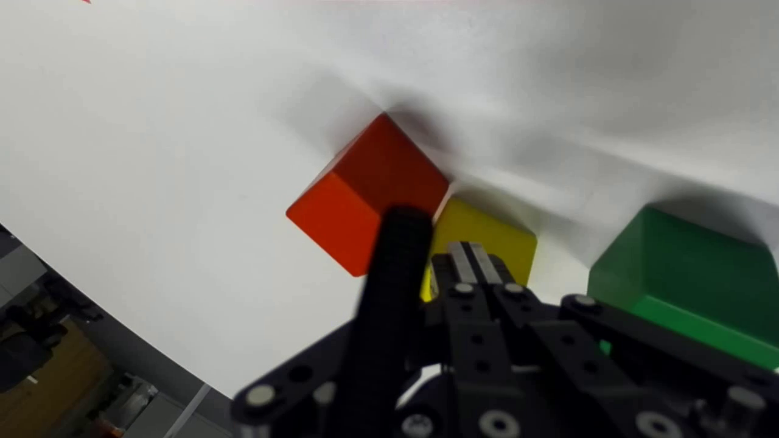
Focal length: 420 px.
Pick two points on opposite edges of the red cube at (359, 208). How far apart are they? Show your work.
True size ≈ 6.9 cm
Opposite edges: (320, 247), (420, 150)
Size in the image = √((420 − 320)² + (247 − 150)²) = 139 px
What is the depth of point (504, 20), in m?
0.153
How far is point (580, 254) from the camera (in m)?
0.210
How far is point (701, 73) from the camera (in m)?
0.139
